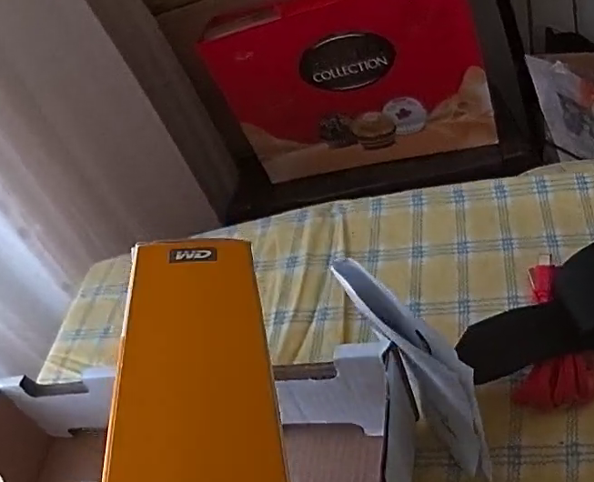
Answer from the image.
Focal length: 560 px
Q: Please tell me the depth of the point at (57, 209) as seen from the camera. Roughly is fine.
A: The point at (57, 209) sits about 19 in away.
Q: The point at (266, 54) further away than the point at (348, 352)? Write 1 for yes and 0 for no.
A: 1
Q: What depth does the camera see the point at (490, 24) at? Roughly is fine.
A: That's 34 in.
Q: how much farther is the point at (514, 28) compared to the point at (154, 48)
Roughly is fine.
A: The point at (514, 28) is farther by 5 in.
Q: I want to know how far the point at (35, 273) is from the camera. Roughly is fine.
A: Close to 20 in.
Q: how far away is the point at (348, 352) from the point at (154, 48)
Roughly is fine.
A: That's roughly 25 in.
